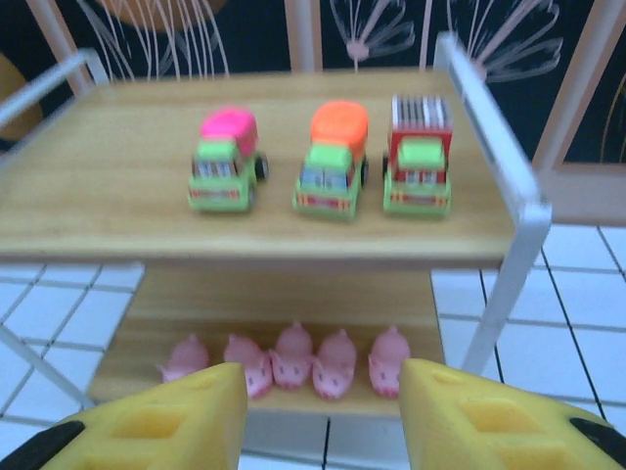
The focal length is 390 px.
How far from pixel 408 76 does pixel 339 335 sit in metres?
0.21

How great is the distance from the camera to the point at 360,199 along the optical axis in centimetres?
19.0

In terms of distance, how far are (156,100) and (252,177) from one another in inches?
5.95

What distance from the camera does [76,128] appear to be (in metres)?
0.27

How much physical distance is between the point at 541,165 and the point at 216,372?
2.061ft

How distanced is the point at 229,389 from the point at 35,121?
75.7cm

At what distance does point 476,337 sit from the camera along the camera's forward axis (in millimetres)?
195

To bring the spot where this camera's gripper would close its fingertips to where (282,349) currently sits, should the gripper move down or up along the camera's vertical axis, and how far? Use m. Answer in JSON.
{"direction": "down", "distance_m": 0.051}

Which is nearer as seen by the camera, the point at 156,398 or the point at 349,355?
the point at 156,398

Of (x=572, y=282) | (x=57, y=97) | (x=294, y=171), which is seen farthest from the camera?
(x=57, y=97)

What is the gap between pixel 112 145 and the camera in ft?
0.81

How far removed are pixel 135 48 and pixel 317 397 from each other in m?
0.52

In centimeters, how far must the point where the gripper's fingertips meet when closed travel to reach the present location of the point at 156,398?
3.8

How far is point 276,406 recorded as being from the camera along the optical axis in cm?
29.3

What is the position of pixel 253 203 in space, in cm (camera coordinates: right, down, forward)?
(-2.9, -1.8, 19.3)

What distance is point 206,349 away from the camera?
316mm

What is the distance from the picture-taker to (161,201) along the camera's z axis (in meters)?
0.20

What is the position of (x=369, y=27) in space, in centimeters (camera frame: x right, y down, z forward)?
(7.0, -26.2, 47.7)

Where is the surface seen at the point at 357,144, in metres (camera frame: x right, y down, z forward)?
(0.020, -0.043, 0.174)

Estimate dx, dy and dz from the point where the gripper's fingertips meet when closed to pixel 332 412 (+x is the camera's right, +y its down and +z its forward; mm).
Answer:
(12, 95, 195)

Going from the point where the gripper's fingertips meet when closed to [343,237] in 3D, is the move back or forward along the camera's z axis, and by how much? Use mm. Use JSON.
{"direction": "forward", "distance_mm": 79}

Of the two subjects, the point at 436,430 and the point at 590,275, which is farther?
the point at 590,275

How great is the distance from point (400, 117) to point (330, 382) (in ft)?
0.64

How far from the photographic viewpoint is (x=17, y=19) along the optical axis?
52.9cm

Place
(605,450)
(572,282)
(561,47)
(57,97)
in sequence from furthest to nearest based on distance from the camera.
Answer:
(57,97) > (572,282) > (561,47) > (605,450)

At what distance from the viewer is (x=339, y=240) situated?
0.17 m

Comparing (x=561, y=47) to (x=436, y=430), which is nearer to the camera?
(x=436, y=430)
